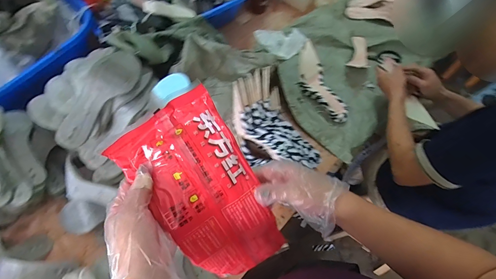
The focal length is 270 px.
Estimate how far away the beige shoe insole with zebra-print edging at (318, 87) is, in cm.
89.1
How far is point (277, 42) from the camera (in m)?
0.967
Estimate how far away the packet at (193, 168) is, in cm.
38.1
